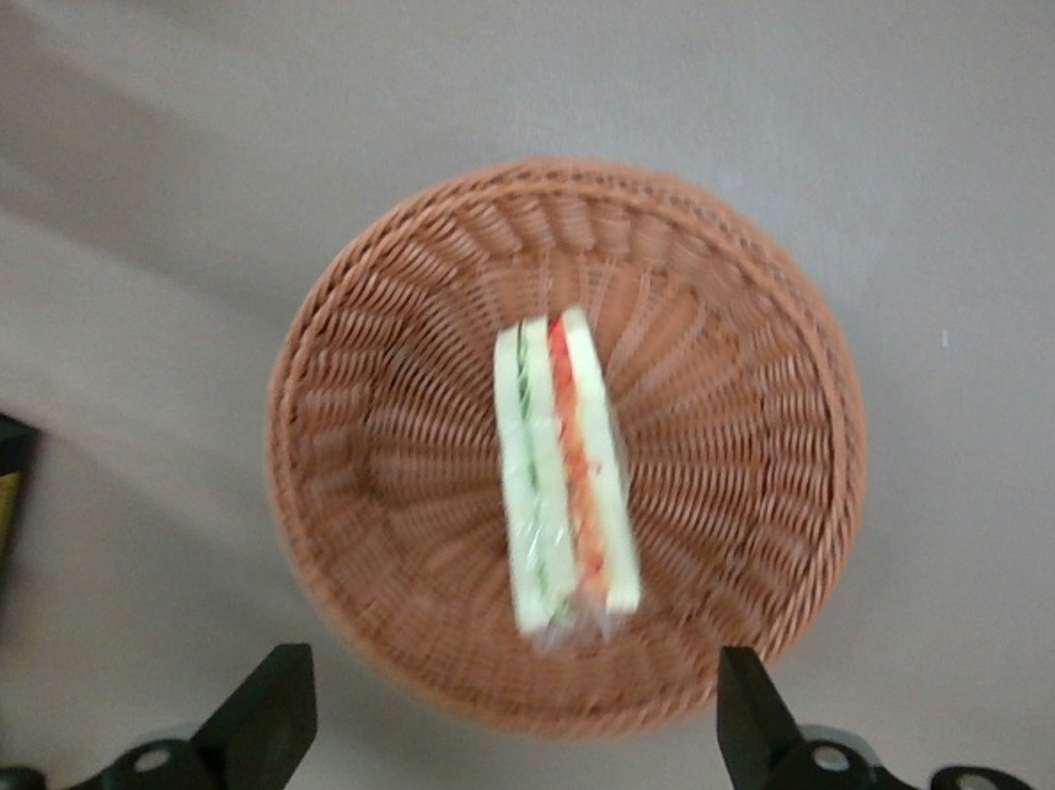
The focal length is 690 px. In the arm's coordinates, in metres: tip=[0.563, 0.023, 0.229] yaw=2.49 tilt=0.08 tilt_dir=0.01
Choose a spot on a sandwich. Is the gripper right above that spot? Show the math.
Sandwich: pixel (565, 473)
Where the gripper would land: (562, 492)
Error right in the image ≈ 0.001 m
Error up in the image ≈ 0.007 m
Image right, in the arm's axes = (cos(yaw), sin(yaw)) = (cos(2.49), sin(2.49)) = (-0.795, 0.606)
Image up, in the arm's axes = (-sin(yaw), cos(yaw)) = (-0.606, -0.795)
Move = error right · image right + error up · image up = 0.001 · (-0.795, 0.606) + 0.007 · (-0.606, -0.795) = (-0.005, -0.005) m
Target = tip + move = (0.563, 0.023) + (-0.005, -0.005) = (0.558, 0.018) m
Length of the move = √((-0.005)² + (-0.005)²) = 0.007 m
Lined up (within 0.02 m)? 0.007 < 0.02, so yes
